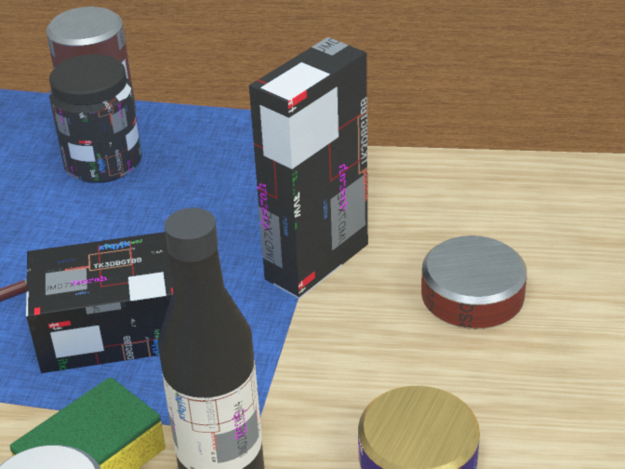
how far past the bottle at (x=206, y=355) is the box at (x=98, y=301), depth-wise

0.17 metres more distance.

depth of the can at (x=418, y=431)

About 0.81 metres from the camera.

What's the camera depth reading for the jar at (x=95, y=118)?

I'd say 1.06 metres.

